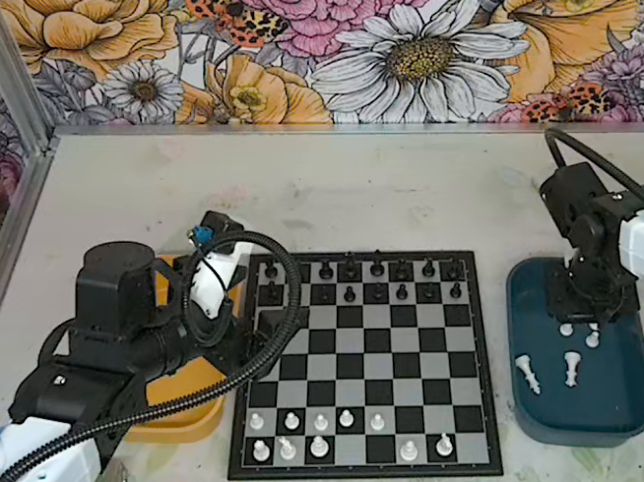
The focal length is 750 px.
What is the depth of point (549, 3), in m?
1.096
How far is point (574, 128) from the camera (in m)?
1.299
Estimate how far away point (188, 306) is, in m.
0.677
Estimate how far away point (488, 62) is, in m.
1.180
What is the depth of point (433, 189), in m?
1.160
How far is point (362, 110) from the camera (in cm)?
126.2
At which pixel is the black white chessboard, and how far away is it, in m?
(385, 376), 0.936 m
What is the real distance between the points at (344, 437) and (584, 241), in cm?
37.8
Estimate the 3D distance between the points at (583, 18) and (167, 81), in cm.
65.5
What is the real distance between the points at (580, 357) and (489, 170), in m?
0.354
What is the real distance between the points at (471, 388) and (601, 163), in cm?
36.3
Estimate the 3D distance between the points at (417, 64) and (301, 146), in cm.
22.9
